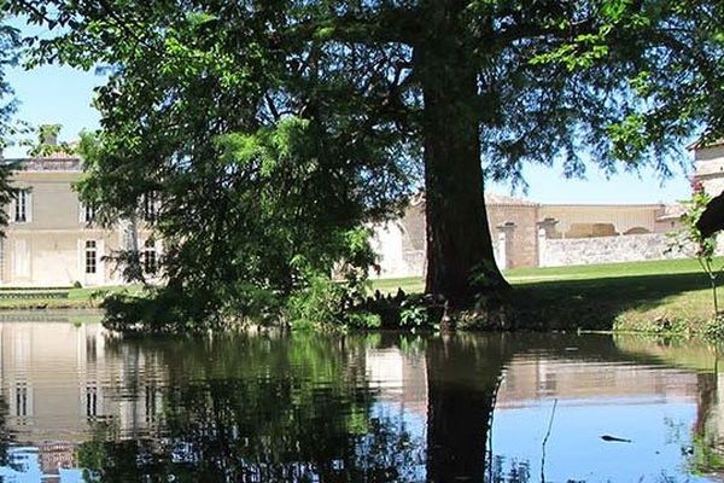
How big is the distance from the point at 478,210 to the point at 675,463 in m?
15.1

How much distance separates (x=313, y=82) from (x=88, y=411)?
9.68 m

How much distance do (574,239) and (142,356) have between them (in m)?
35.4

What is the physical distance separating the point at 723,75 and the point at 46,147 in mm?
13127

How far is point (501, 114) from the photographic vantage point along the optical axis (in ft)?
63.1

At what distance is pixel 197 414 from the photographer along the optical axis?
375 inches

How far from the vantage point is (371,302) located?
74.8 feet

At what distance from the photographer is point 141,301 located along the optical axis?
70.2 ft

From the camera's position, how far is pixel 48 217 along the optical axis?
69.2 meters

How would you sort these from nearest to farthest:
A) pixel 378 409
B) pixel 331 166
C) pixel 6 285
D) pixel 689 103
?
pixel 378 409
pixel 689 103
pixel 331 166
pixel 6 285

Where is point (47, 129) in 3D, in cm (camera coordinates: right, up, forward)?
(-658, 234, 2175)

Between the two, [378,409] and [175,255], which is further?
[175,255]

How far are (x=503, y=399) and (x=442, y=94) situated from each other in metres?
9.26

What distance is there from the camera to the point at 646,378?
37.7 ft

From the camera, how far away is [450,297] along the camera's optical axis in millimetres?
21484

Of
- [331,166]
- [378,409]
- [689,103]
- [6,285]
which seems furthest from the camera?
[6,285]

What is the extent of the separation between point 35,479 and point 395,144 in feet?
45.4

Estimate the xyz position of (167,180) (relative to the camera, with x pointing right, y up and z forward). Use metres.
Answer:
(-3.82, 1.19, 20.36)

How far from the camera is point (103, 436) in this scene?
8.43 metres

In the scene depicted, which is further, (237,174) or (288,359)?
(237,174)

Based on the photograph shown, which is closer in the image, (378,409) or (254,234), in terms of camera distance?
(378,409)

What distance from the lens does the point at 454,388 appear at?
11016mm

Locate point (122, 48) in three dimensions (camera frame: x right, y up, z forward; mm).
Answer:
(-2325, 1869, 10086)
